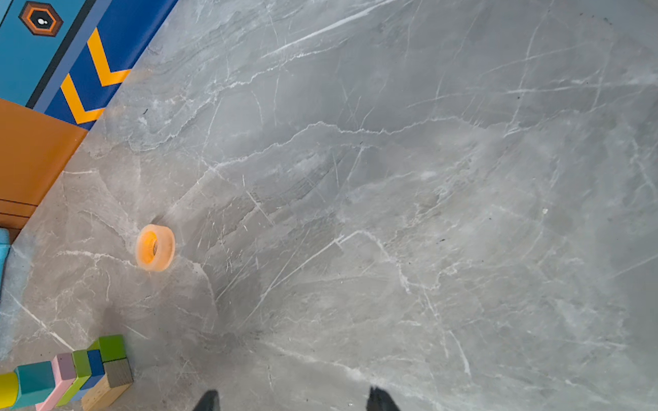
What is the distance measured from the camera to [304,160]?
0.322 metres

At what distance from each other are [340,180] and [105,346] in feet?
1.109

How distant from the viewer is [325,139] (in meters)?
0.315

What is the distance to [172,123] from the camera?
42.6cm

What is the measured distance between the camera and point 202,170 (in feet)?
1.263

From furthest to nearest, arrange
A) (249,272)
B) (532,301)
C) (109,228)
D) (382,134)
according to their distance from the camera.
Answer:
(109,228) → (249,272) → (382,134) → (532,301)

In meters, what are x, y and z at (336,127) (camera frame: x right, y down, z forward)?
(0.005, -0.066, 0.312)

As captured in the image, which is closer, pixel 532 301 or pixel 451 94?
pixel 532 301

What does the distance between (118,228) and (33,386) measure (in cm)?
19.5

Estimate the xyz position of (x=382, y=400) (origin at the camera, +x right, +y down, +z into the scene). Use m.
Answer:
(0.013, 0.046, 0.087)

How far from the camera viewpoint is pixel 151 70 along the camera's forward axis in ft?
1.541

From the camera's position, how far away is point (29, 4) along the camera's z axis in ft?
1.341

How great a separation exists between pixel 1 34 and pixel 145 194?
10.79 inches

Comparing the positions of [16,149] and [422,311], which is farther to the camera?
[16,149]

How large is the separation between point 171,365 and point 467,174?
1.127 feet

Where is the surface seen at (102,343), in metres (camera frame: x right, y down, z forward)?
(-0.272, 0.155, 0.379)

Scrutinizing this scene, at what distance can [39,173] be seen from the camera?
57.4 cm

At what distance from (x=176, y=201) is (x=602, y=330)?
396 mm

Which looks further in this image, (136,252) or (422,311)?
(136,252)

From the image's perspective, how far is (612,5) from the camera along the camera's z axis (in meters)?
0.237

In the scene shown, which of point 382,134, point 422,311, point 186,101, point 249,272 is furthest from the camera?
point 186,101

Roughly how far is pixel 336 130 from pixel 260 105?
0.099m

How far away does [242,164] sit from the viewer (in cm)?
35.7
